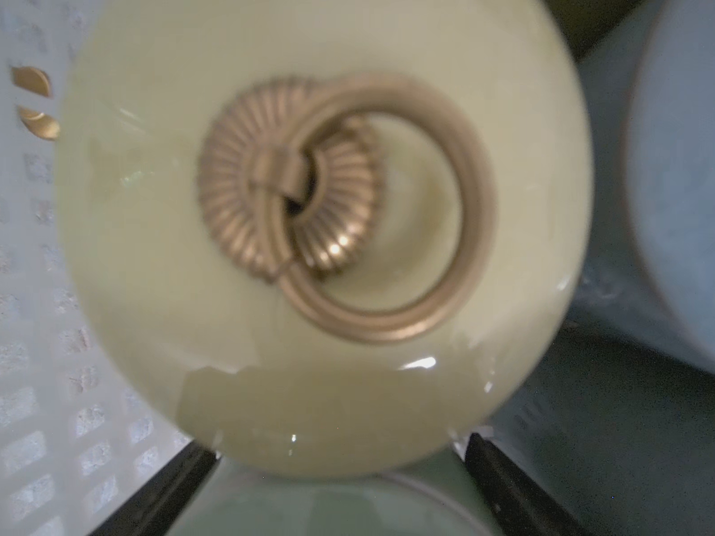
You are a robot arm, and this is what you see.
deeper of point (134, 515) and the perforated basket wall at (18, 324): The perforated basket wall at (18, 324).
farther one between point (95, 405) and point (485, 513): Point (95, 405).
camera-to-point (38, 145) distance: 12.7 cm.
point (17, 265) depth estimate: 13.2 cm.
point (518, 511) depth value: 6.8 cm.
